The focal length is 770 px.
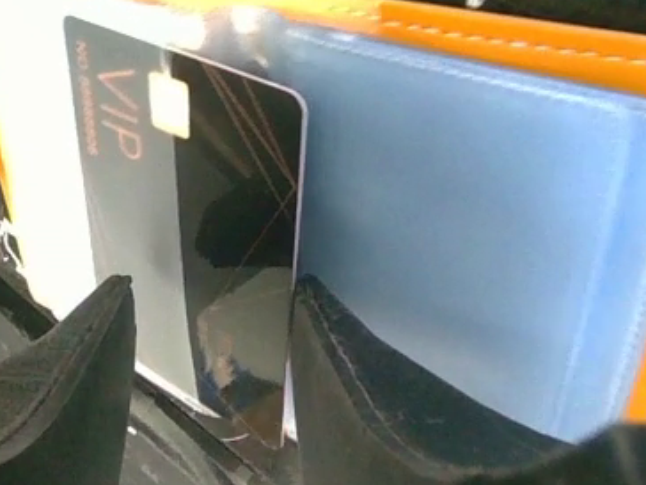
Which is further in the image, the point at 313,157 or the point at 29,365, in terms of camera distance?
the point at 313,157

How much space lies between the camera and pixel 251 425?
0.564 ft

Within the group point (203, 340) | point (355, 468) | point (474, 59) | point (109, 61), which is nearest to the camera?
point (355, 468)

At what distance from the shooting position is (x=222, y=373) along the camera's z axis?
0.548 ft

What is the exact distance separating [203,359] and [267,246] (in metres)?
0.039

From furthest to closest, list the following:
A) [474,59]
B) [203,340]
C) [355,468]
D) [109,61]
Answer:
[203,340] → [109,61] → [474,59] → [355,468]

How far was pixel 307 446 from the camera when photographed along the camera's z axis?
120 mm

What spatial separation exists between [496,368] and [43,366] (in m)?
0.073

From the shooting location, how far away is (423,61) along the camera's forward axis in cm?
11.2

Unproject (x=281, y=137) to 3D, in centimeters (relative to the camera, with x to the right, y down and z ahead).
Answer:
(-0.7, -1.8, 12.8)

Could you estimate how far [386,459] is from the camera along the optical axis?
0.068 metres

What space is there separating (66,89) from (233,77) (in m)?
0.043

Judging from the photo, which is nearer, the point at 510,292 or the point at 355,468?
the point at 355,468

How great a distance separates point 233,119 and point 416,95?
0.033 m

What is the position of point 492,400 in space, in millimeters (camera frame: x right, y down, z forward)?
(28, 26, 135)

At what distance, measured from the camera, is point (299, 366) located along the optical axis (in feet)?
0.427

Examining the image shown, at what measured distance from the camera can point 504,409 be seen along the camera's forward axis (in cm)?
13.5

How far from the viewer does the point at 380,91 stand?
117mm

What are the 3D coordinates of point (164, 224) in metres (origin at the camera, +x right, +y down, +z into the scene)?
(-0.032, -0.004, 0.153)

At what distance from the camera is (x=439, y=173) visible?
119 mm

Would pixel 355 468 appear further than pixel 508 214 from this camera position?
No

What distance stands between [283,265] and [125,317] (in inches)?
1.21

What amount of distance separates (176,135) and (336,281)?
39 mm
